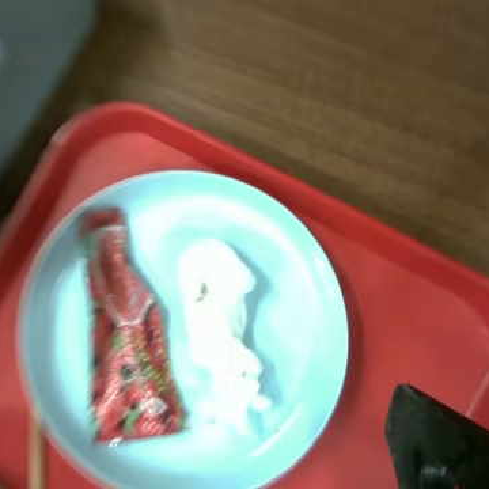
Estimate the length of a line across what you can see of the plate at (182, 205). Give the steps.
Real span ≈ 18.5 cm
Edge pixels: (19, 329), (347, 329)
Apparent span = 347 - 19 = 328 px
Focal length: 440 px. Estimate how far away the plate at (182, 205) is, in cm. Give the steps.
Distance = focal length · real span / apparent span = 440 · 18.5 / 328 = 24.8 cm
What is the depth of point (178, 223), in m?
0.26
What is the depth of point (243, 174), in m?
0.26
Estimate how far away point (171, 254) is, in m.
0.27
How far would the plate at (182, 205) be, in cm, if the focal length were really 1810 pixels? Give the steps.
Distance = focal length · real span / apparent span = 1810 · 18.5 / 328 = 102.1 cm
